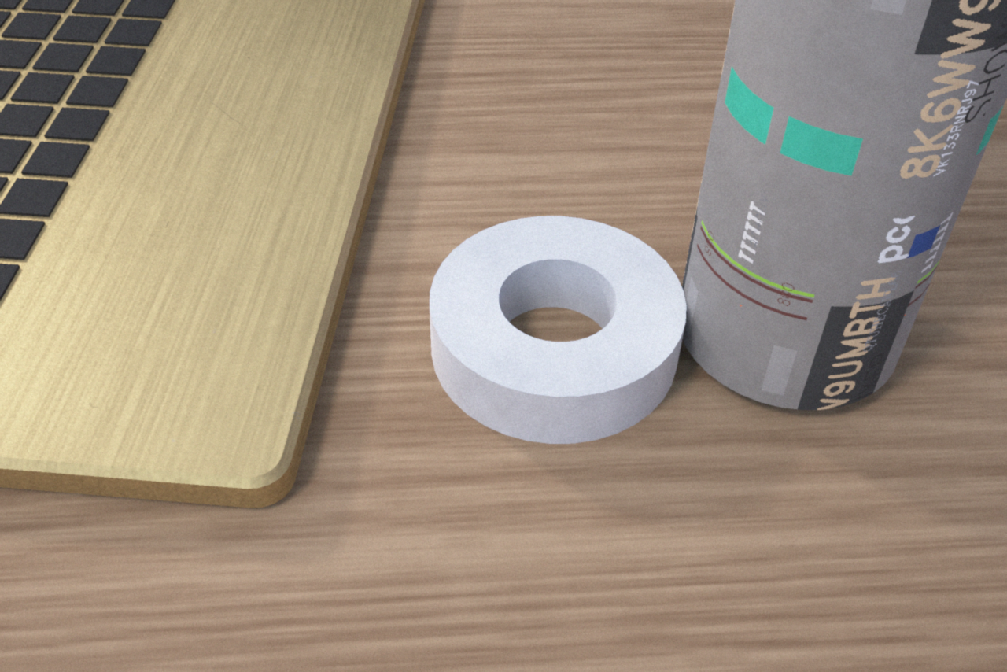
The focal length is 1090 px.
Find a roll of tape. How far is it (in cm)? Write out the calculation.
Pixel: (556, 374)
Opposite edges: (430, 330), (684, 330)
Size in the image = 684 - 430 = 254 px
True size: about 6.7 cm
Distance from the camera = focal length * true size / size in the image = 1090 * 6.7 / 254 = 28.8 cm
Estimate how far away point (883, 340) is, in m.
0.27
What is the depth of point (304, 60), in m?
0.39
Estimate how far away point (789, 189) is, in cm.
24.0
